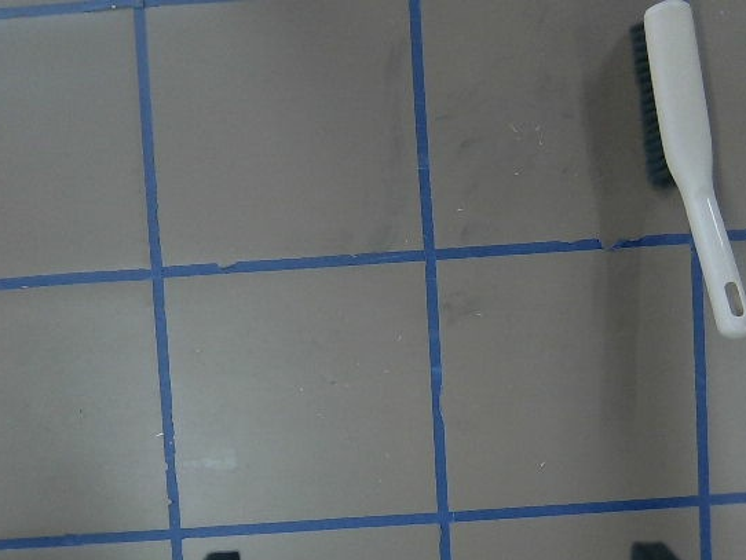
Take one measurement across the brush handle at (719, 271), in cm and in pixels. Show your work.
Real size ≈ 12.2 cm
Edges: (696, 188), (739, 338)
Size in pixels = sqrt((739 - 696)^2 + (338 - 188)^2) = 156 px
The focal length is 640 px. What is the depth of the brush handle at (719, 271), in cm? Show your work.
Distance from the camera = focal length * real size / size in pixels = 640 * 12.2 / 156 = 50.1 cm
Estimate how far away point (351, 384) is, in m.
0.571
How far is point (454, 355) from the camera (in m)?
0.569
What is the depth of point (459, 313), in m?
0.567
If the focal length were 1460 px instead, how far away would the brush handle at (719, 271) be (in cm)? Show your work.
Distance from the camera = focal length * real size / size in pixels = 1460 * 12.2 / 156 = 114.2 cm
